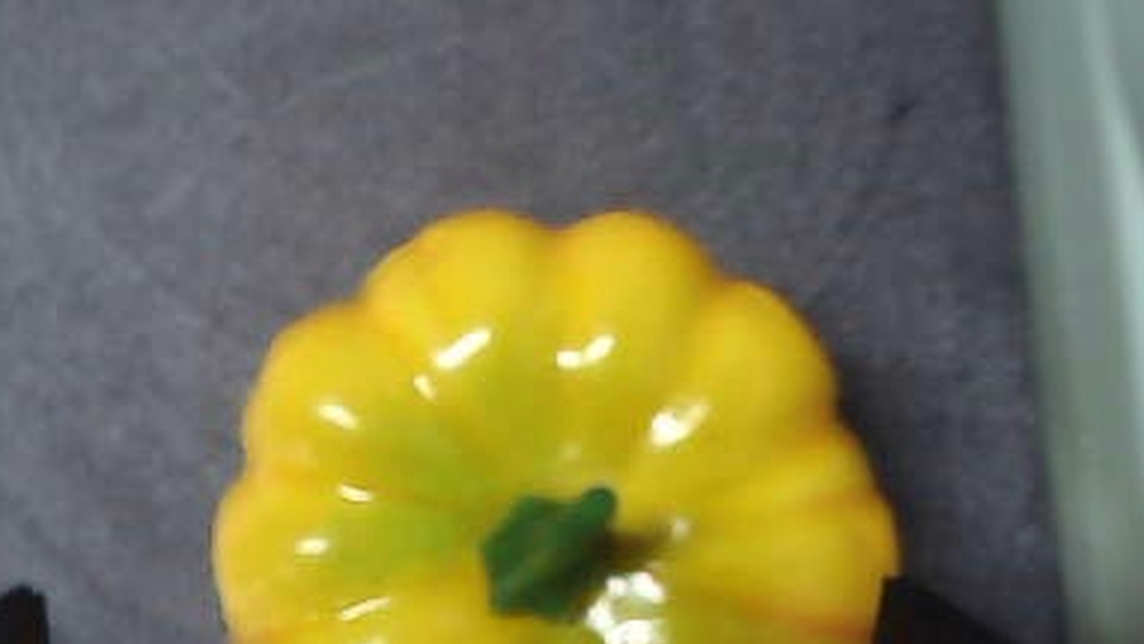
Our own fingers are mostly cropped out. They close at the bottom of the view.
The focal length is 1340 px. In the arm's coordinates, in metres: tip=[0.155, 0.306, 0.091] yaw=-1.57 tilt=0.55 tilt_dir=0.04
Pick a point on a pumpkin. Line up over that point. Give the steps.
Pumpkin: at (677, 460)
Going straight down, the gripper lands at: (473, 619)
Gap right in the picture ≈ 0.021 m
Gap up in the picture ≈ 0.017 m
Picture right, in the arm's axes = (cos(yaw), sin(yaw)) = (cos(-1.57), sin(-1.57)) = (0.001, -1.000)
Picture up, in the arm's axes = (-sin(yaw), cos(yaw)) = (1.000, 0.001)
Move = gap right * picture right + gap up * picture up = 0.021 * (0.001, -1.000) + 0.017 * (1.000, 0.001) = (0.017, -0.021) m
Target = tip + move = (0.155, 0.306) + (0.017, -0.021) = (0.172, 0.285) m
Length of the move = sqrt(0.017^2 + (-0.021)^2) = 0.027 m
Lined up to begin with (within 0.02 m)? 0.027 >= 0.02, so no
